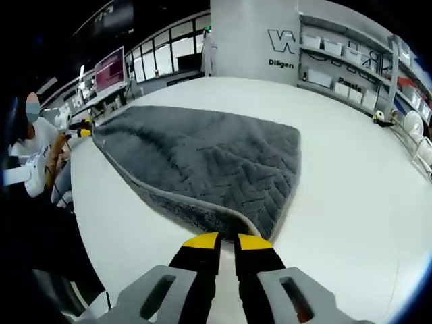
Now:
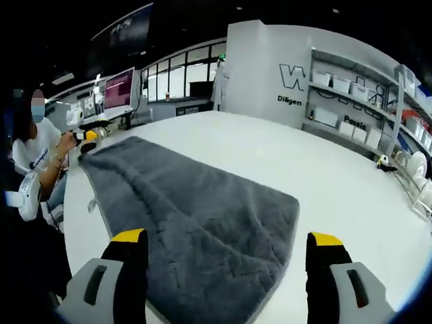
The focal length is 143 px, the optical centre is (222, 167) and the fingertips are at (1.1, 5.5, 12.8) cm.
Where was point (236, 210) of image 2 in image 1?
[242, 136]
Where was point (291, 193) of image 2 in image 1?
[291, 125]
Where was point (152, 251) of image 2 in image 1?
[166, 177]
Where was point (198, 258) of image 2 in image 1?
[213, 172]
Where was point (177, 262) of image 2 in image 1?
[192, 177]
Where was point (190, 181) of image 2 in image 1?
[195, 122]
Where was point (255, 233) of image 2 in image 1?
[263, 151]
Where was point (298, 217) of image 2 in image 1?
[300, 141]
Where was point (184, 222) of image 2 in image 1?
[195, 143]
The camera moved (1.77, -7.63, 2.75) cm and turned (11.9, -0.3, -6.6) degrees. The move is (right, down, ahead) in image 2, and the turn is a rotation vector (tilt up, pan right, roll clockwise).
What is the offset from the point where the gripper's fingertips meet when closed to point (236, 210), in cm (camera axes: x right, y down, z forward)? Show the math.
In image 1: (242, 136)
Lens distortion: too large to triangulate
Depth ≈ 24.5 cm
Right of the camera ≈ 2.5 cm
Down from the camera ≈ 7.7 cm
From the fingertips = (right, down, depth) − fingertips = (2.5, 7.7, 24.5) − (1.1, 5.5, 12.8) = (1.4, 2.2, 11.7) cm
If I closed now, would that point be between the fingertips? no
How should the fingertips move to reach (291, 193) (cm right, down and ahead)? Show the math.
In image 1: (291, 125)
Lens distortion: too large to triangulate
Depth ≈ 29.7 cm
Right of the camera ≈ 15.9 cm
Down from the camera ≈ 6.0 cm
From the fingertips = (right, down, depth) − fingertips = (15.9, 6.0, 29.7) − (1.1, 5.5, 12.8) = (14.8, 0.5, 16.9) cm
If I closed now, would that point be between the fingertips? no
